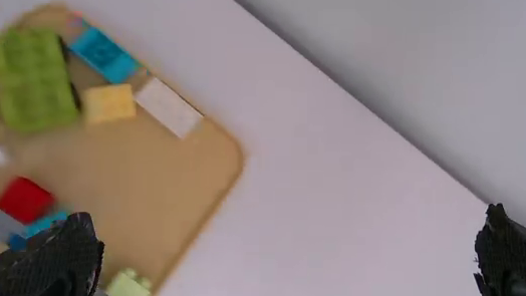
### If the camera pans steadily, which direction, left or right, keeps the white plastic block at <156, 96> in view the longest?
left

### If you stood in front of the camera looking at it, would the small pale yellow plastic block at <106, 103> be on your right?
yes

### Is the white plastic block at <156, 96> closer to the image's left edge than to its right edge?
yes

